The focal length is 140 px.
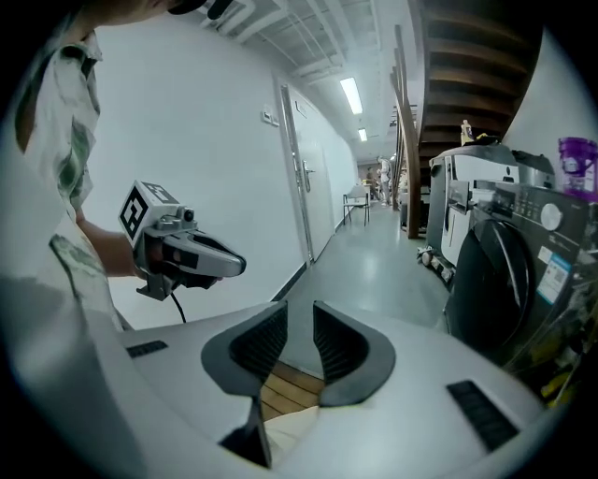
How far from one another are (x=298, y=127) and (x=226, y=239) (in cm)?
139.3

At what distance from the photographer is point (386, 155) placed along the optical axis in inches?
142.32

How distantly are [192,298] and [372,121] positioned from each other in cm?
484.4

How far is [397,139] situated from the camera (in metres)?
2.034

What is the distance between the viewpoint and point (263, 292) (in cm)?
105.8

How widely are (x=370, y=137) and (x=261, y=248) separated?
15.566 ft

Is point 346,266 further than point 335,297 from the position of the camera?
Yes

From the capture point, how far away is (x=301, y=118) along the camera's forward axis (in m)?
1.388

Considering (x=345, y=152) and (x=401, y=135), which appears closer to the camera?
(x=401, y=135)

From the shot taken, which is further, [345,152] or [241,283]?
[345,152]

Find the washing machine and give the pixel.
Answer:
(510,272)

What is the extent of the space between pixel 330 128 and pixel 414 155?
1725 mm

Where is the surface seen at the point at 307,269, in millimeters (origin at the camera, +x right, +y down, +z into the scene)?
(91, 402, 1636)

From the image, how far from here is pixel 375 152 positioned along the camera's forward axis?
3.721 m

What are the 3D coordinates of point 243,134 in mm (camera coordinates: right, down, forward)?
(-396, -709, 821)

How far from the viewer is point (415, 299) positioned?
867mm

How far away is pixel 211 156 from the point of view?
660 mm

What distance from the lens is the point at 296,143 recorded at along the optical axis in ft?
4.215
